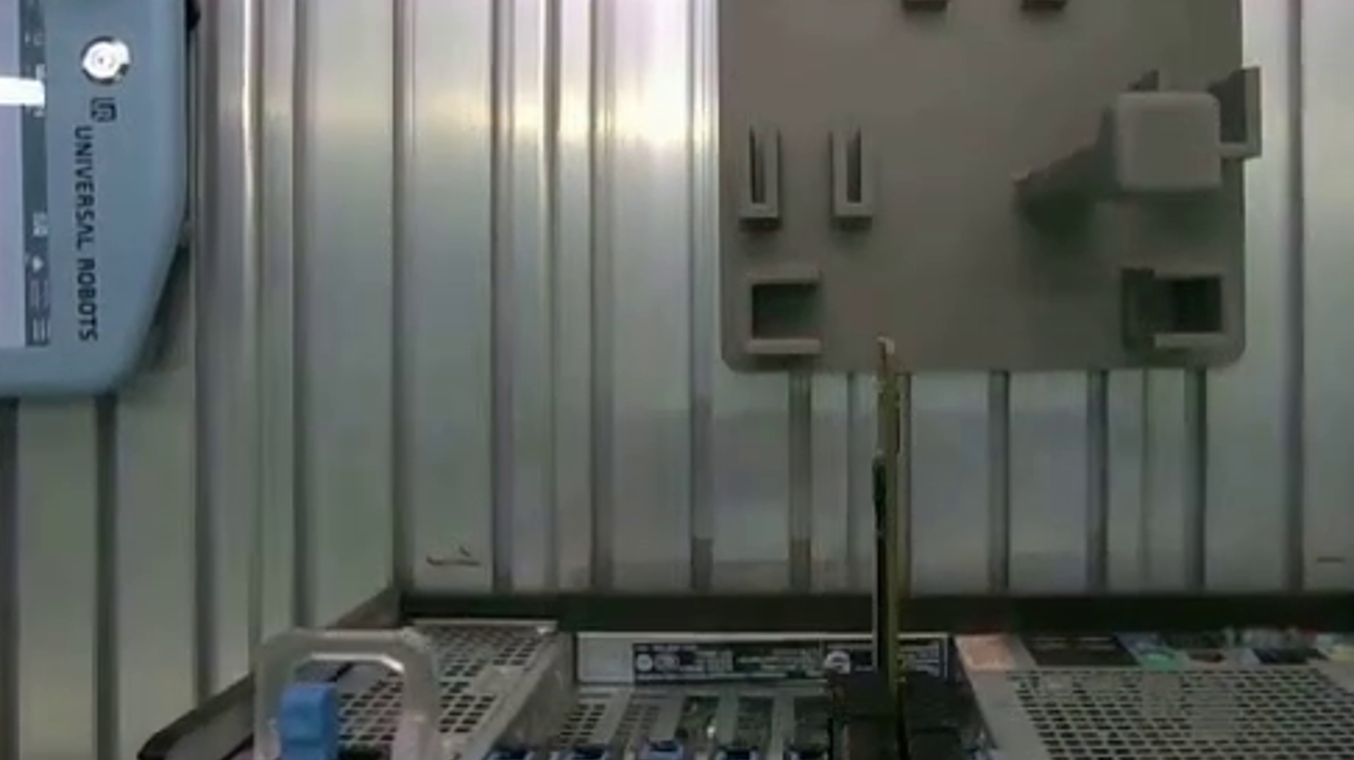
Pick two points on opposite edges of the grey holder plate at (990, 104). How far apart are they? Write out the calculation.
True size: about 20.2 cm
Edge pixels: (720, 93), (1257, 93)
Size in the image = 1257 - 720 = 537 px
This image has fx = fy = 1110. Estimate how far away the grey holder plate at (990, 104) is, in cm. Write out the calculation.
Distance from the camera = focal length * true size / size in the image = 1110 * 20.2 / 537 = 41.8 cm
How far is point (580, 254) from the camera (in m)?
0.44
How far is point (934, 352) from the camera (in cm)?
43.7
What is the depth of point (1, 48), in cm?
40.8
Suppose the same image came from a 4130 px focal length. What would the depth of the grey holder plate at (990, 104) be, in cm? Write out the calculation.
Distance from the camera = focal length * true size / size in the image = 4130 * 20.2 / 537 = 155.4 cm
